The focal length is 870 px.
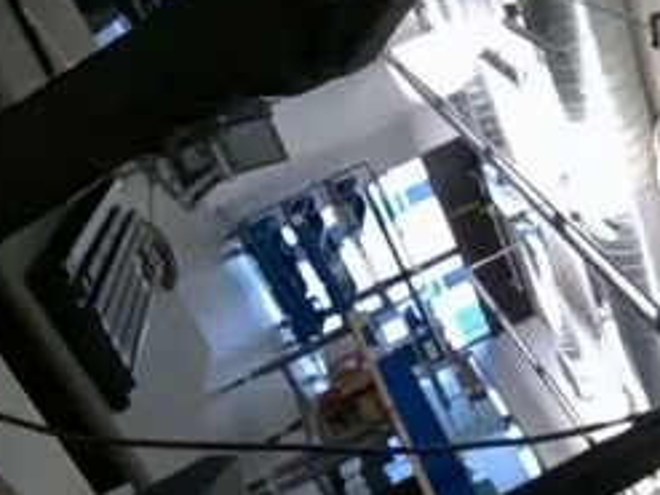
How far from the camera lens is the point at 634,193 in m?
4.501

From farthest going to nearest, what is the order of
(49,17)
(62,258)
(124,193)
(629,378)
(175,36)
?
(629,378), (124,193), (49,17), (62,258), (175,36)

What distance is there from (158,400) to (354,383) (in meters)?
4.038

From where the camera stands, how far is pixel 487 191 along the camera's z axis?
16.703ft

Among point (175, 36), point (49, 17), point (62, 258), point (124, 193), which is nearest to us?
point (175, 36)

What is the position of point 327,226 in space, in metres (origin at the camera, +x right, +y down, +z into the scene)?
(0.000, -0.114, 5.057)

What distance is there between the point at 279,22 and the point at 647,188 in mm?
4489

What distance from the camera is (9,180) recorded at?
1.443 ft

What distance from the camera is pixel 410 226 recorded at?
199.95 inches

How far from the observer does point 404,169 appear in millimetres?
5109

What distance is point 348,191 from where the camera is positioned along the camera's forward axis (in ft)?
16.689

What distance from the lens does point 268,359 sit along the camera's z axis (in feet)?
16.276

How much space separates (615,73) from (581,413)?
6.491ft

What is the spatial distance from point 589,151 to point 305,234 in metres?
1.649

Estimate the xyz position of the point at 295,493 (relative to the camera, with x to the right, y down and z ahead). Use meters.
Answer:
(-0.191, 1.402, 4.889)

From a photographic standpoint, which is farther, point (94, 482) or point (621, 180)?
point (621, 180)

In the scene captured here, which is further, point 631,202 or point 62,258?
point 631,202

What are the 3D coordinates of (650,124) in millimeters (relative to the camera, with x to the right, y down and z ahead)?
(1693, -650, 4466)

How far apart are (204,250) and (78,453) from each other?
13.602ft

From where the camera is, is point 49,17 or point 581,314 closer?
point 49,17

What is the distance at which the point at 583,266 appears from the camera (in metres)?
4.964

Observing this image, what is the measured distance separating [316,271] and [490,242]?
1.034m

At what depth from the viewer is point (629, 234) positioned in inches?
182.05
